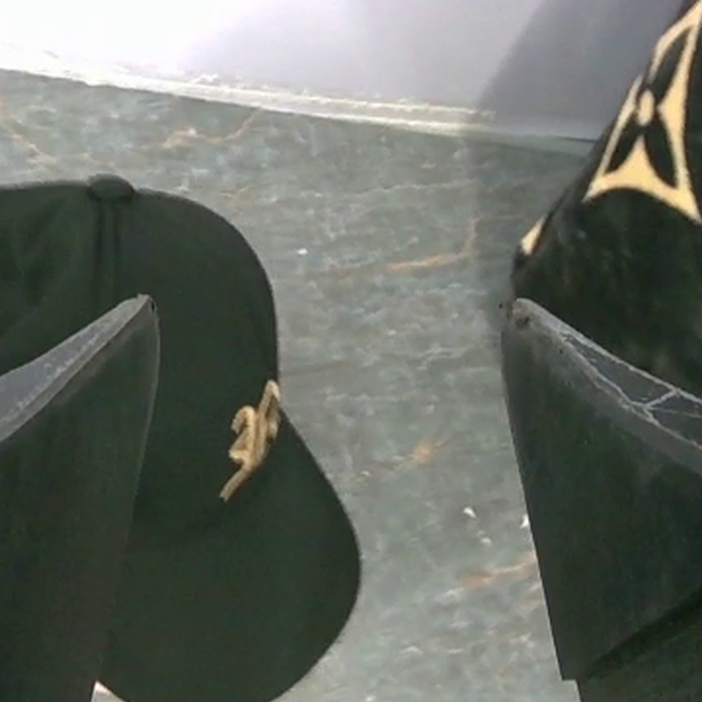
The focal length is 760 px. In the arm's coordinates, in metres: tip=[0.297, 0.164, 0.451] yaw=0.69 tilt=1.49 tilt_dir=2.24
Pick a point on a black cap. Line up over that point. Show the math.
Black cap: at (240, 584)
Where the gripper would land: (240, 555)
Offset right in the image ≈ 0.000 m
Offset up in the image ≈ -0.011 m
Image right, in the arm's axes = (cos(yaw), sin(yaw)) = (cos(0.69), sin(0.69)) = (0.771, 0.637)
Image up, in the arm's axes = (-sin(yaw), cos(yaw)) = (-0.637, 0.771)
Move = offset right · image right + offset up · image up = 0.000 · (0.771, 0.637) + (-0.011) · (-0.637, 0.771) = (0.007, -0.008) m
Goal = tip + move = (0.297, 0.164) + (0.007, -0.008) = (0.304, 0.156) m
Length of the move = √(0.007² + (-0.008)²) = 0.011 m
Lined up already (within 0.02 m)? 0.011 < 0.02, so yes
